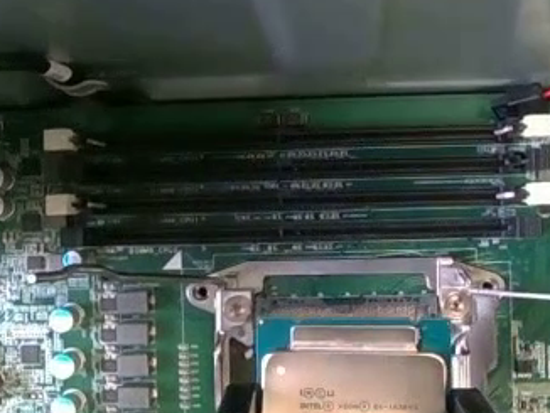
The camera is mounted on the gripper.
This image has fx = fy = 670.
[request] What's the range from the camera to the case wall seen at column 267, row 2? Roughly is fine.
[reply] 0.14 meters
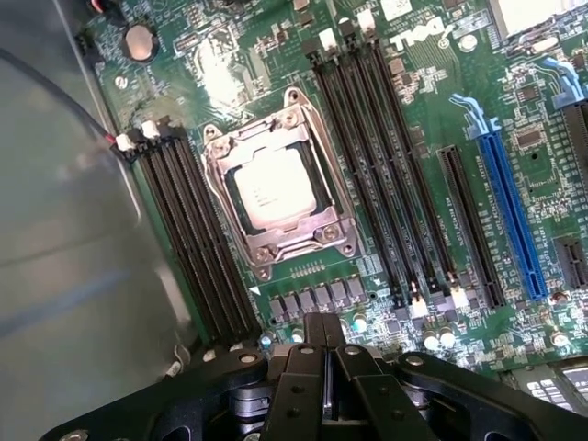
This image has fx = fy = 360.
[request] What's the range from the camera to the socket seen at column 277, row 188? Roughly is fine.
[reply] 0.21 meters
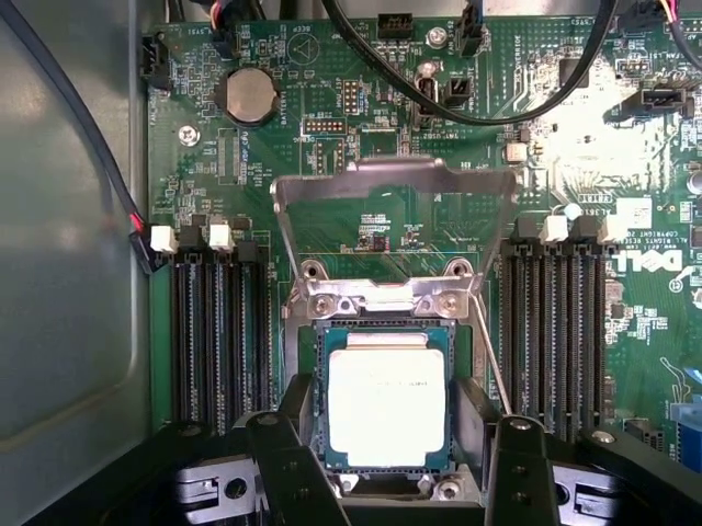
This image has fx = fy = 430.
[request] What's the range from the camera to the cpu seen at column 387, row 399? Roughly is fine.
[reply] 0.16 meters
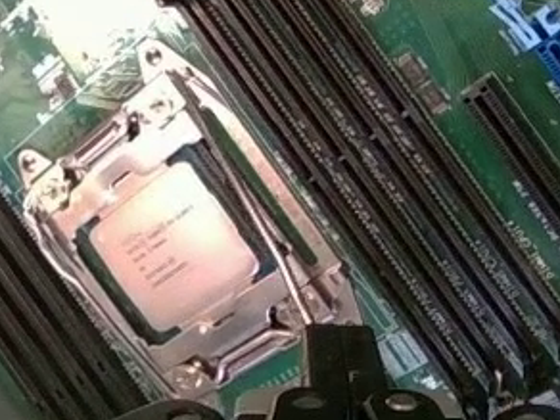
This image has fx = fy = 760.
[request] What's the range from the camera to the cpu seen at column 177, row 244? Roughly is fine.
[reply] 0.22 meters
